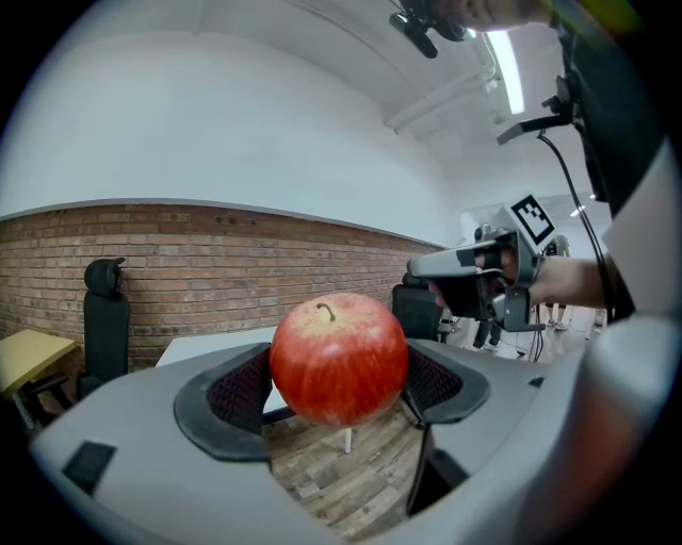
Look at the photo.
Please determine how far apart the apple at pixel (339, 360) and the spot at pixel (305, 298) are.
around 100 centimeters
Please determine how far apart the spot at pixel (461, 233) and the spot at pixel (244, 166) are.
around 322 centimeters
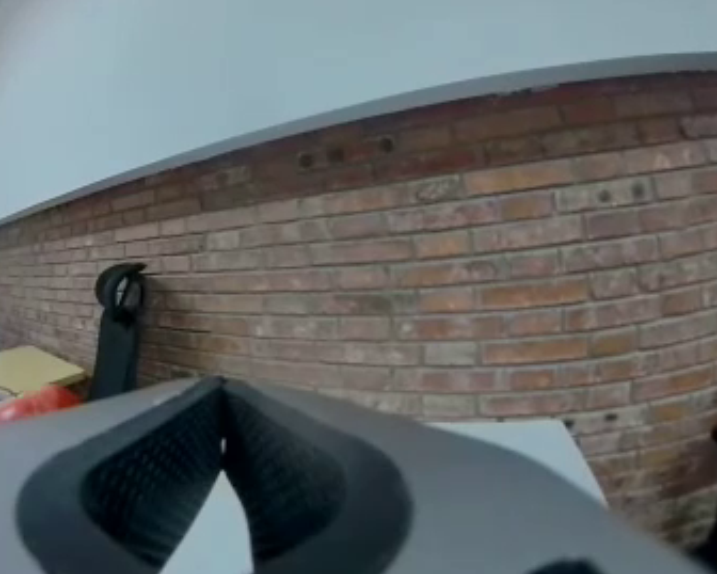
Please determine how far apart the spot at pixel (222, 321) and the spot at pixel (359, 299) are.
around 37 centimeters
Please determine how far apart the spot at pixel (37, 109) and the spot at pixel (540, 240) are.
around 167 centimeters
